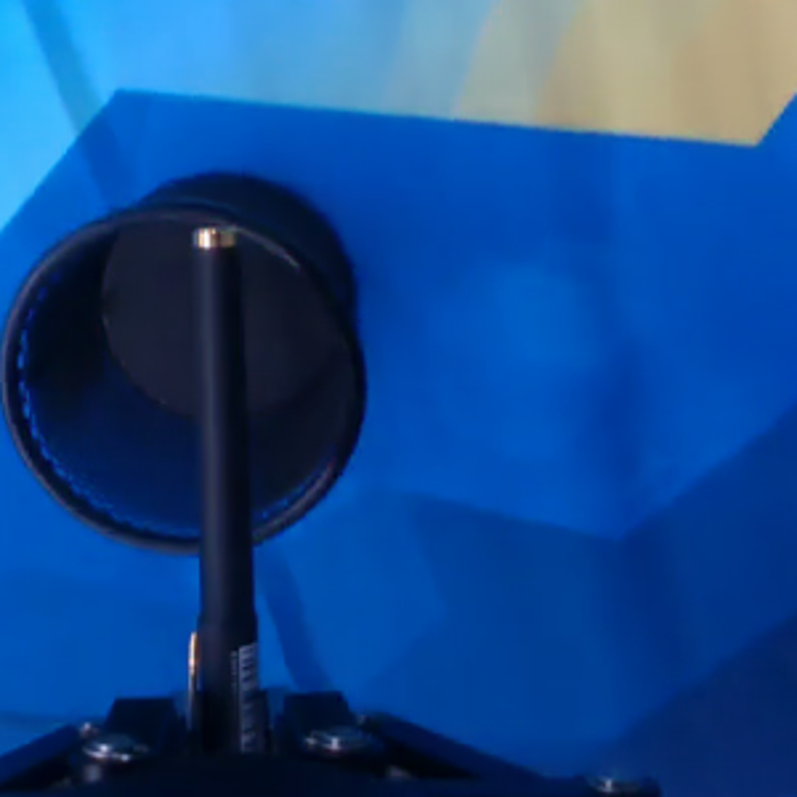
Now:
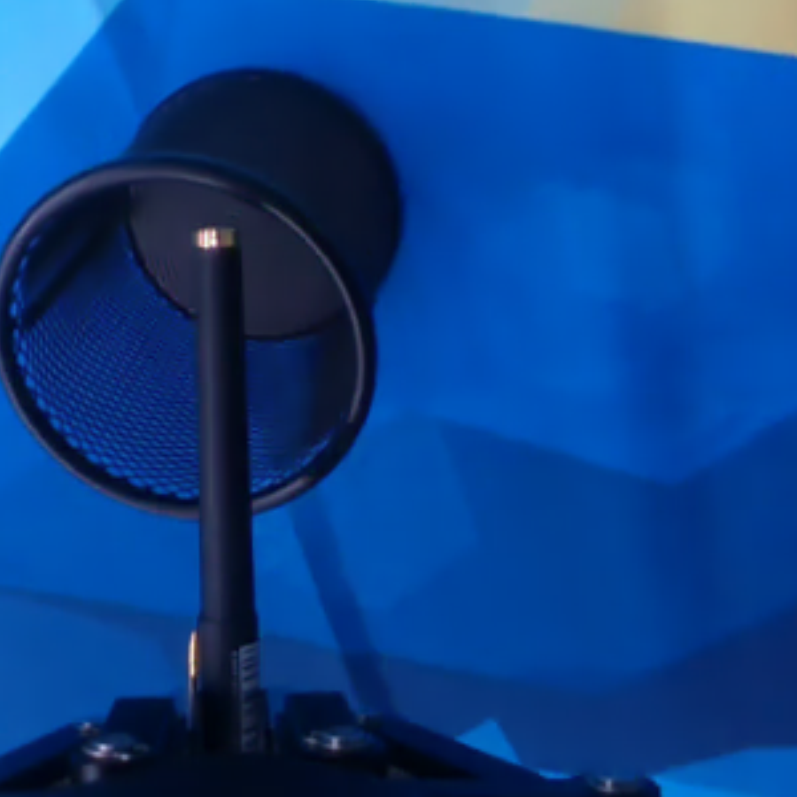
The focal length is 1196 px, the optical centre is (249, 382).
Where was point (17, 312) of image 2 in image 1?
[23, 364]
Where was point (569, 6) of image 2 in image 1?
[490, 105]
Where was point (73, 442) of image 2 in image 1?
[74, 494]
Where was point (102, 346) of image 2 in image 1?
[89, 420]
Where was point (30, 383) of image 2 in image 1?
[36, 435]
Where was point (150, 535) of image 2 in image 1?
[121, 640]
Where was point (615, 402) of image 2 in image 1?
[560, 464]
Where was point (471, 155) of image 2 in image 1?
[414, 240]
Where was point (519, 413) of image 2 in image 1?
[474, 481]
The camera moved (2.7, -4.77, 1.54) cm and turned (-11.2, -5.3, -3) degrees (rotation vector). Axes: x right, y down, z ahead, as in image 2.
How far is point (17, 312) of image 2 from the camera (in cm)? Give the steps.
Same point in image 1: (23, 364)
Lens distortion: small
Corrected for the turn = (23, 364) rotated by (11.2, 5.3, 3) degrees = (140, 119)
Shift in y = 119 - 312 = -193 px
Pixels from centre = 119 - 382 = -263 px
Depth = (focal length * move down - pixels from centre * move ahead) / shift = (1196 * (-4.77) - (-263) * 1.54) / (-193) = (-5704.92 - (-405.02)) / (-193) = -5299.9 / (-193) = 27.5 cm
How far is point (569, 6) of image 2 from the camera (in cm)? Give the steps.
Same point in image 1: (490, 105)
Lens distortion: small
Corrected for the turn = (490, 105) rotated by (11.2, 5.3, 3) degrees = (651, -149)
Shift in y = -149 - 6 = -155 px
Pixels from centre = -149 - 382 = -531 px
Depth = (focal length * move down - pixels from centre * move ahead) / shift = (1196 * (-4.77) - (-531) * 1.54) / (-155) = (-5704.92 - (-817.74)) / (-155) = -4887.18 / (-155) = 31.5 cm
